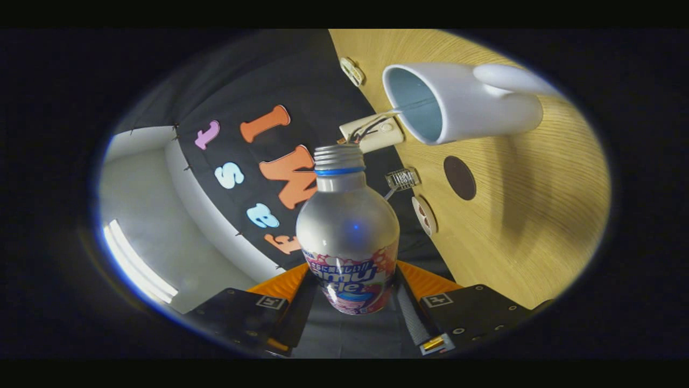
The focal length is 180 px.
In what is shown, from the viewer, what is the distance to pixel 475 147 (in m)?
0.160

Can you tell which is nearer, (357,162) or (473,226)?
(357,162)

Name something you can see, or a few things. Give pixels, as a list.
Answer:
- handle (511, 77)

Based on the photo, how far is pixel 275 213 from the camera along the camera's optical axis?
37.64 inches

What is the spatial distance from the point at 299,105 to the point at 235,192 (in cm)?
75.3

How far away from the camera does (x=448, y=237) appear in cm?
42.5

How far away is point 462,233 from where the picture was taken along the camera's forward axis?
0.316 m

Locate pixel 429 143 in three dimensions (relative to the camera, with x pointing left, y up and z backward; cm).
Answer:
(-4.1, 3.7, -8.4)

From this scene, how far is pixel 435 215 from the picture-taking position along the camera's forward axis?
49.0 cm

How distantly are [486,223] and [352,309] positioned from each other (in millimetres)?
233

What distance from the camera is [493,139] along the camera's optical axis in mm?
119

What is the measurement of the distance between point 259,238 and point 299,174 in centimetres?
77.2

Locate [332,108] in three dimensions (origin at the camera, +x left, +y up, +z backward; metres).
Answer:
(0.088, 0.482, -0.618)

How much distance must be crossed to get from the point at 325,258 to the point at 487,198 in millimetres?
219

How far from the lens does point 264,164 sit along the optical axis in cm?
78.3

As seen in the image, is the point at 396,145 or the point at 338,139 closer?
the point at 396,145

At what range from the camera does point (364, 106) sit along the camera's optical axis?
0.609 m

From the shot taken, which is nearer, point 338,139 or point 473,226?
point 473,226
